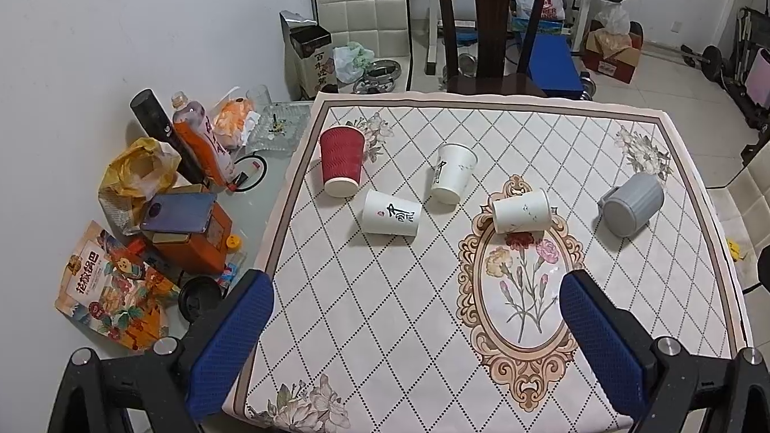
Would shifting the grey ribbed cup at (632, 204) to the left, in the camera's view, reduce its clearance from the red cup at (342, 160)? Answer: yes
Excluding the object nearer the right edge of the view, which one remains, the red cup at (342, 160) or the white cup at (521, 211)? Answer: the red cup
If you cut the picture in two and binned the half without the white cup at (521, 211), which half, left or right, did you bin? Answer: left
